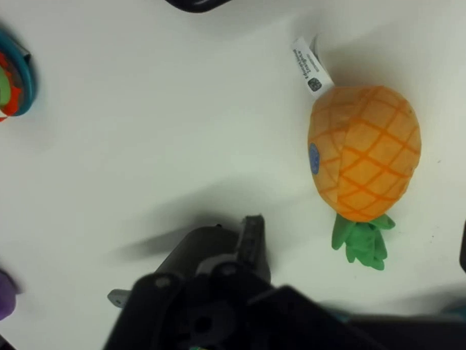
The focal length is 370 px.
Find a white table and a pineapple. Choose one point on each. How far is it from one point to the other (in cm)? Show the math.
White table: at (114, 132), depth ≈ 38.5 cm
Pineapple: at (364, 155), depth ≈ 23.6 cm
Offset across the image ≈ 23.0 cm
Depth offset = 38.5 - 23.6 = 14.9 cm
Straight-line distance = √(offset across the image² + depth offset²) = √(23.0² + 14.9²) = 27.4 cm
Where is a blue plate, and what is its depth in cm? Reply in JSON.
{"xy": [27, 84], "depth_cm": 37.1}
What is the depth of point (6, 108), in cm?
37.0
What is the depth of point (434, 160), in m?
0.311
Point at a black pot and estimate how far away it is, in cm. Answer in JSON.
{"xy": [201, 249], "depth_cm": 35.3}
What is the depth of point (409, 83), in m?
0.284
